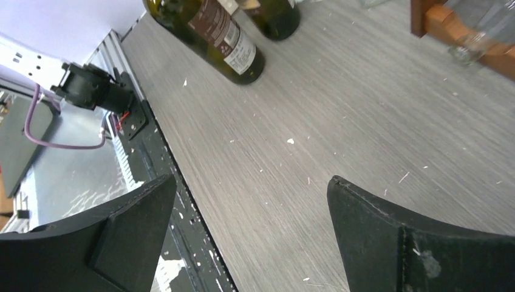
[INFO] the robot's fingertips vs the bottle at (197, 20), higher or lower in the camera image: lower
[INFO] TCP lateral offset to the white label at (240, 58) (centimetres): left by 1.6
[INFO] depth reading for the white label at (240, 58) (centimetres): 39.5
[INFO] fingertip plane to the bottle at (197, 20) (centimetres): 24.7
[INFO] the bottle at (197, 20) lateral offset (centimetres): left by 6.6
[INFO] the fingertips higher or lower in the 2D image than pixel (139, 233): higher
